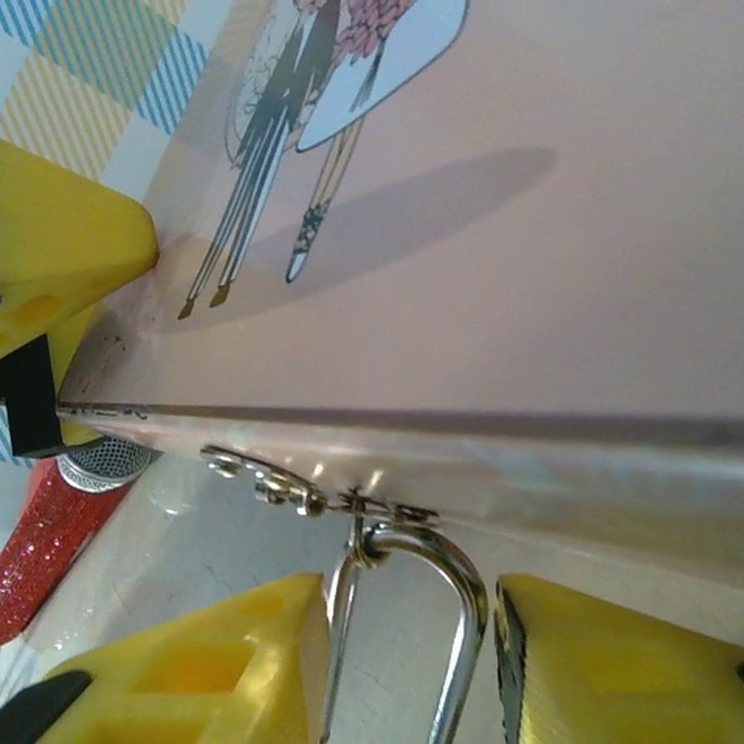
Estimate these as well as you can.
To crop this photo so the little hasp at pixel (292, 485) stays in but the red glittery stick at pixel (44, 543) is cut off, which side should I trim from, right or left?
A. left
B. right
A.
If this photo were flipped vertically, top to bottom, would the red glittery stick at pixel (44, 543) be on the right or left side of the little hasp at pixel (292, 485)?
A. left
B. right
A.
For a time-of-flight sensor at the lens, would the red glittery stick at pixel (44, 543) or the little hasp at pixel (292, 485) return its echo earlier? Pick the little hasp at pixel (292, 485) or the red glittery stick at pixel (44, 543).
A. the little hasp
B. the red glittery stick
A.
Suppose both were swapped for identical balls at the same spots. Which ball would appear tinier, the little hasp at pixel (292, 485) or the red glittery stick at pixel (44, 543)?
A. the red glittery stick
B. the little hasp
A.
